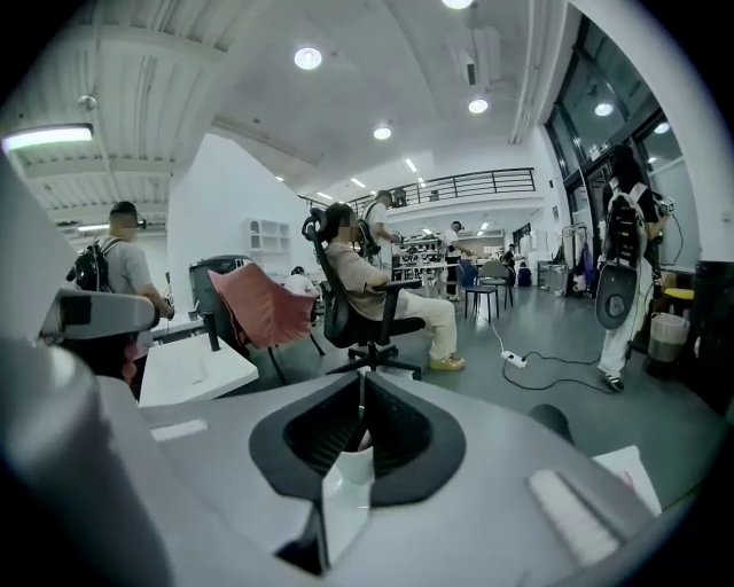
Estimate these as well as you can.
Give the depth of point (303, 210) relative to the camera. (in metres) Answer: 4.139 metres, roughly.
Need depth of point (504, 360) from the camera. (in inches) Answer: Approximately 44.1 inches.
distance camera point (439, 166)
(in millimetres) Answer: 5043 millimetres from the camera.
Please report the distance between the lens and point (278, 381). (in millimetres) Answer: Close to 1180 millimetres.
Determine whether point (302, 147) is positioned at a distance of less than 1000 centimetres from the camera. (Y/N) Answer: Y
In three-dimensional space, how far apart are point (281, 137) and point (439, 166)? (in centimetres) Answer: Around 569.2 centimetres, point to point.
